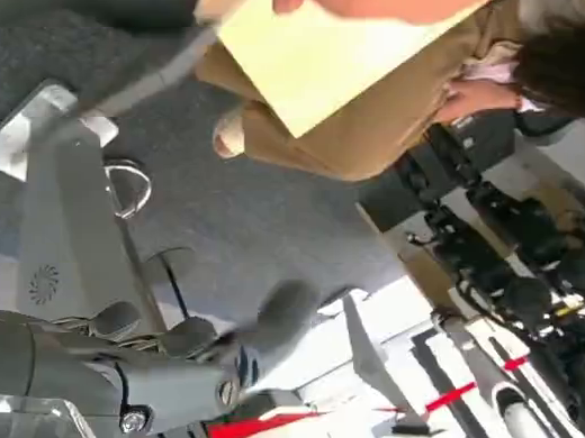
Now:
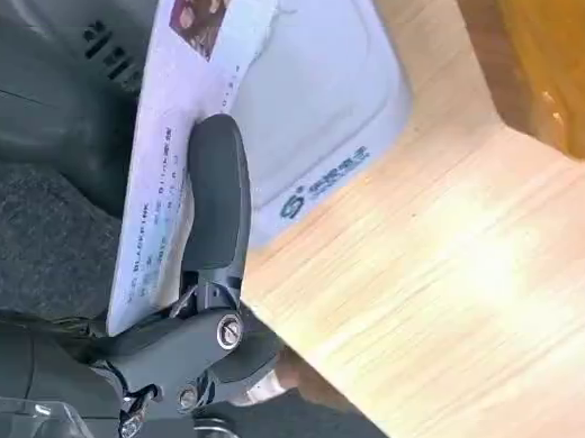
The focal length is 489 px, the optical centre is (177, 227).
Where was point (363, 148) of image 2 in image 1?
out of view
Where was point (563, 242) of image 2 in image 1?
out of view
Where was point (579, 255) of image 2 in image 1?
out of view
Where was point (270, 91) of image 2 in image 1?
out of view
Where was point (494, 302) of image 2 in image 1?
out of view
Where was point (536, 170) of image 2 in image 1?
out of view
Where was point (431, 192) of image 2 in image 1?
out of view
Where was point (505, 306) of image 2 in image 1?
out of view
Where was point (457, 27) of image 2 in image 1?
out of view
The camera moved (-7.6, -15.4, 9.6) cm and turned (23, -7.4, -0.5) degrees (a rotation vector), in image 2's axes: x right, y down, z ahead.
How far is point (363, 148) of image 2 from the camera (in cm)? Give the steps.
Match in image 1: out of view, so can't triangulate
Depth by eye ~ 16.2 cm
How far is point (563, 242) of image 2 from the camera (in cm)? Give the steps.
Match in image 1: out of view, so can't triangulate
Depth by eye ~ 26.0 cm
